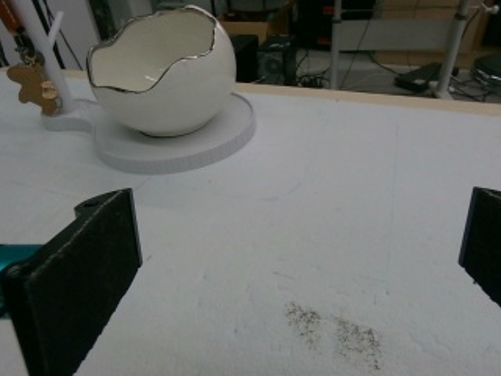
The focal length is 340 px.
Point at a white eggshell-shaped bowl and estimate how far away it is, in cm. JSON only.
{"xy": [141, 72], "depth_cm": 35.6}
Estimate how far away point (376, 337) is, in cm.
17.3
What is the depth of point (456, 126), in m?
0.340
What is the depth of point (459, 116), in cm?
35.6
